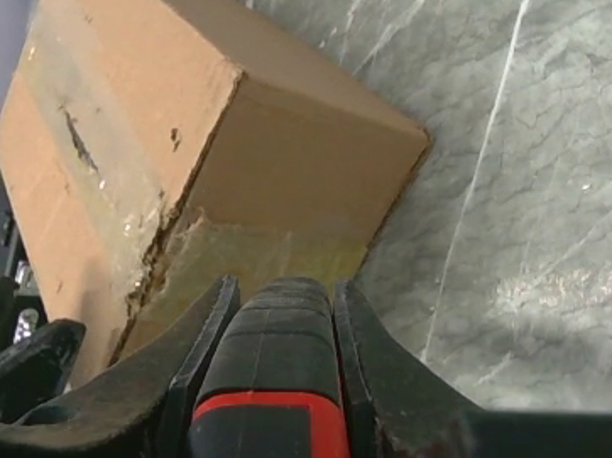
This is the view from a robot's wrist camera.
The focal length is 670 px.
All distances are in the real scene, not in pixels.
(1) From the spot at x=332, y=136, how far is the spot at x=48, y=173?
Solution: 183mm
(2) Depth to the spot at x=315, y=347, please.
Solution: 98mm
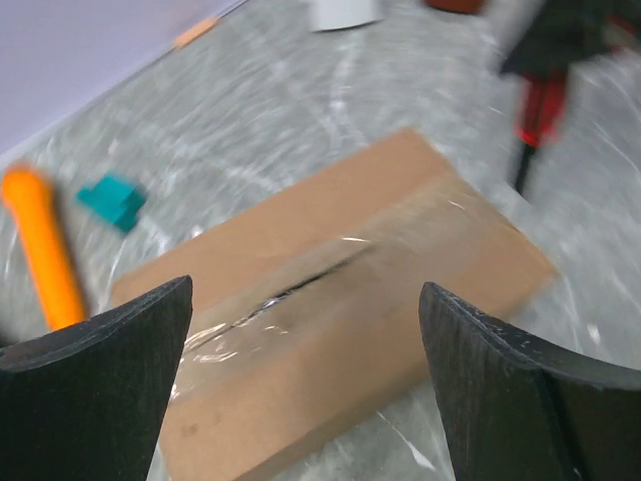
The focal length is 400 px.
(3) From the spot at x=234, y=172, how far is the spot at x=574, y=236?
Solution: 361mm
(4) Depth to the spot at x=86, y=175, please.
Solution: 493mm
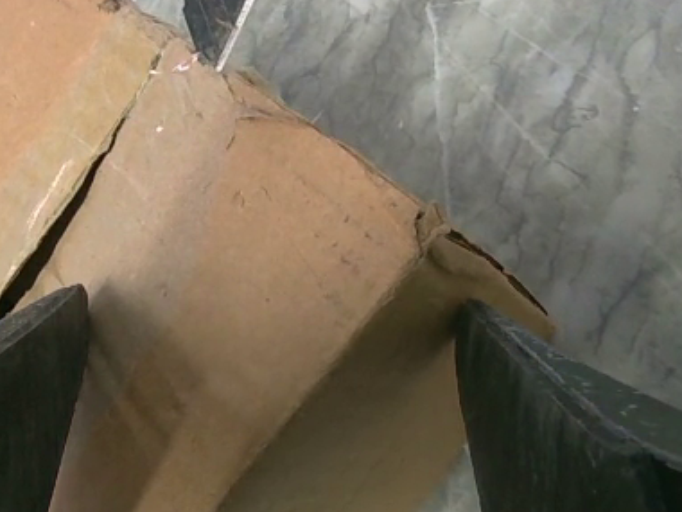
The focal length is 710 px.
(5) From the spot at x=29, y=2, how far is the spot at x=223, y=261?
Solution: 104mm
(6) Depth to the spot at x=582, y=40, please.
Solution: 222mm
